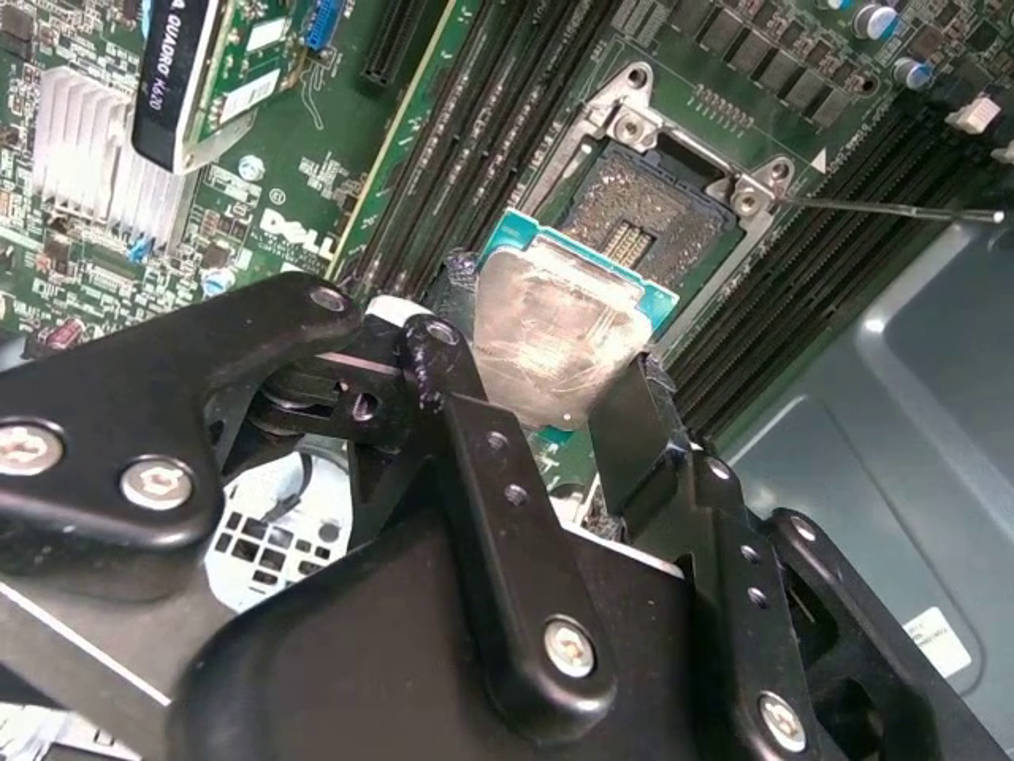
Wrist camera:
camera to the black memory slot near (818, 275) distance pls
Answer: That's 21.9cm.
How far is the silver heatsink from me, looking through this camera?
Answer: It's roughly 19.3cm from the lens.
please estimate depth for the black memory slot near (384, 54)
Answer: Roughly 17.5cm.
